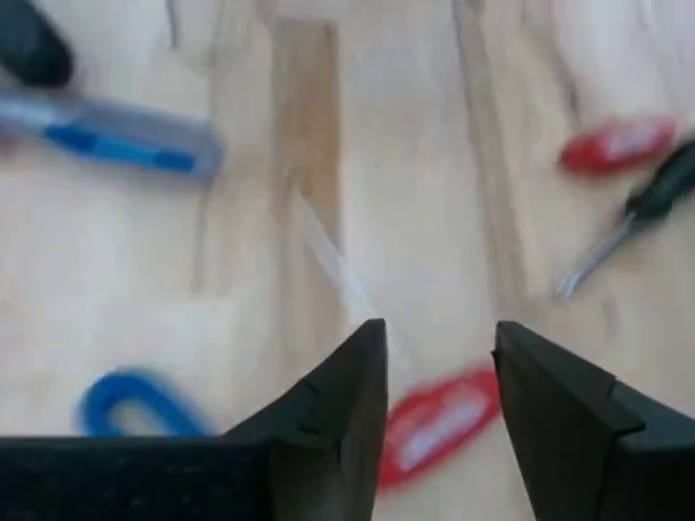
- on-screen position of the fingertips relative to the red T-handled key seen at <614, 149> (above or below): below
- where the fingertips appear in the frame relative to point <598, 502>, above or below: above
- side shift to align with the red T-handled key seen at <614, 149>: right by 0.104 m
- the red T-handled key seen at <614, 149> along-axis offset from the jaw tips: 0.160 m
